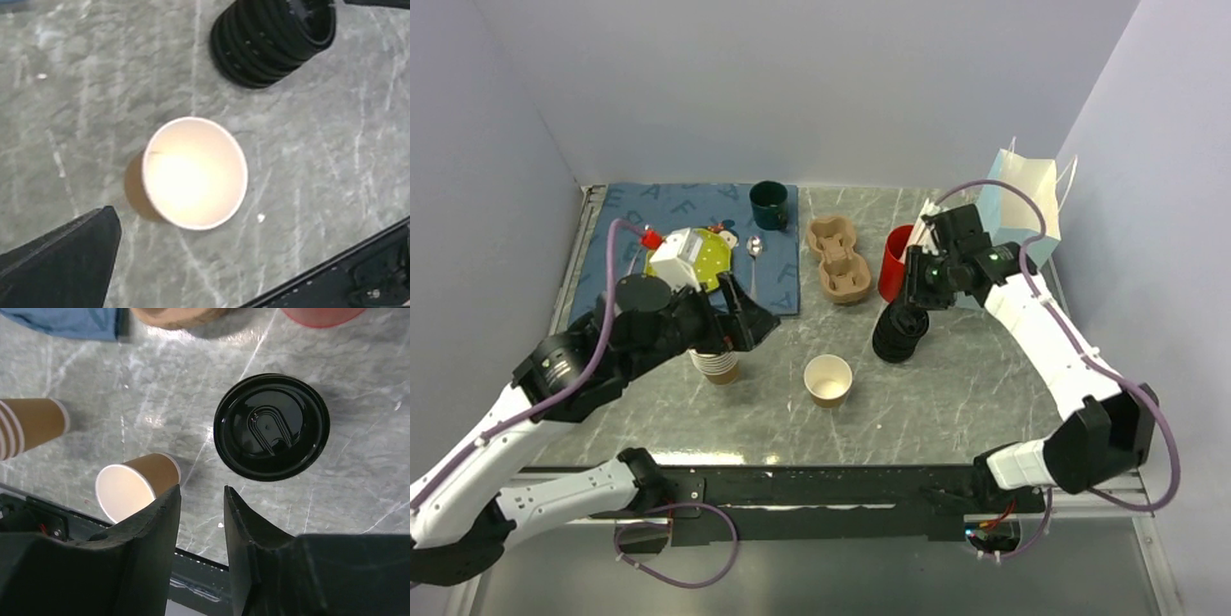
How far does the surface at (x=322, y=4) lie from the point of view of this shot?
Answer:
0.500 m
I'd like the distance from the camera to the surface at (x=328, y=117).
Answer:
0.599 m
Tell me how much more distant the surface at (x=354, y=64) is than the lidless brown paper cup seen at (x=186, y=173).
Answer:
0.155 m
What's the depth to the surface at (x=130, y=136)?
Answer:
0.486 m
